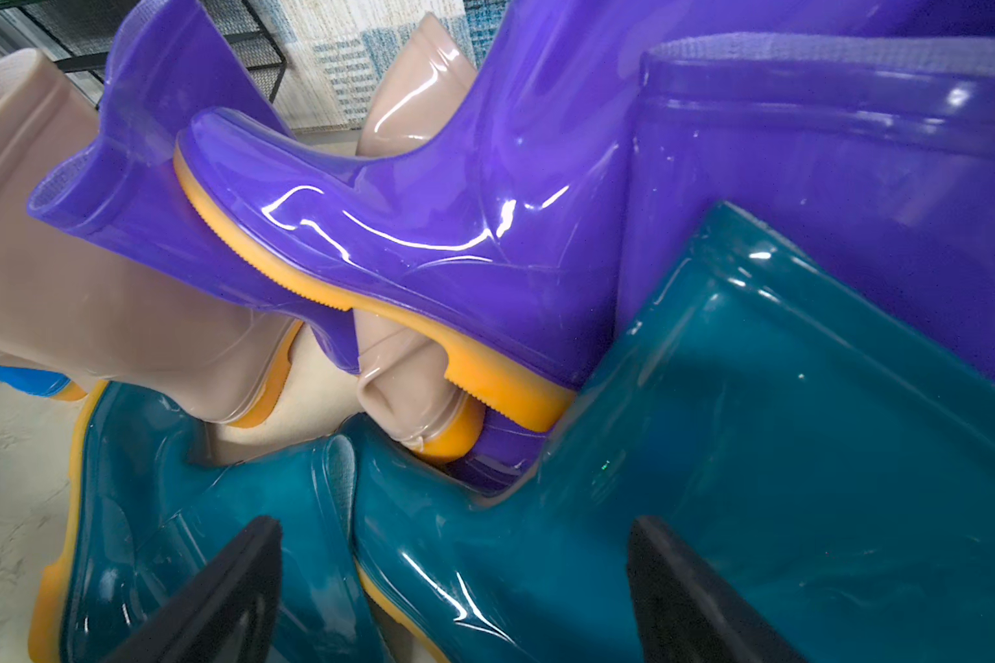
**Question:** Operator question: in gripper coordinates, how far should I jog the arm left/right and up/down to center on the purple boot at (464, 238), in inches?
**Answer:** Aligning the claw with the purple boot at (464, 238) in the tool frame takes 0.1 in to the right and 0.9 in up.

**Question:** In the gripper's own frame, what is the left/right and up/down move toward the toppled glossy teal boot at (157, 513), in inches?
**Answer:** Shift 9.4 in to the left and 8.3 in down.

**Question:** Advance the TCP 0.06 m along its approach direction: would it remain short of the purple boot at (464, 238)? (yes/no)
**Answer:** Yes.

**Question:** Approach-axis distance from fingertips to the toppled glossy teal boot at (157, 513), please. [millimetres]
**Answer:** Something like 176 mm.

